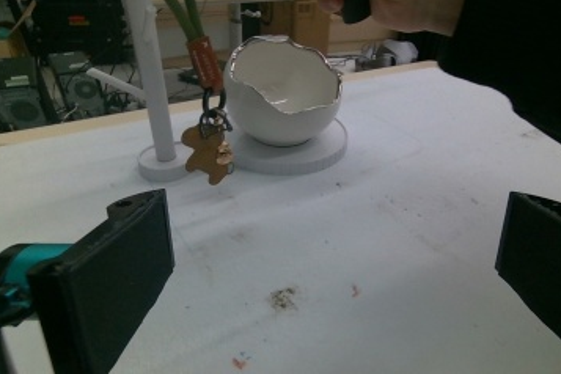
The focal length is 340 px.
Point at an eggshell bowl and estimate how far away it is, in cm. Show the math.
Position in the image: (282, 82)
Edge pixels: (283, 36), (283, 145)
Size in pixels = 145 - 36 = 109 px
True size ≈ 13.0 cm
Distance from the camera = focal length × true size / size in pixels = 340 × 13.0 / 109 = 40.6 cm
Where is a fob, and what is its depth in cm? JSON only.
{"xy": [357, 14], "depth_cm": 24.8}
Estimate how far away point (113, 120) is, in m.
0.493
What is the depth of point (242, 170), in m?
0.382
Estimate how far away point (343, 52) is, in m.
3.164
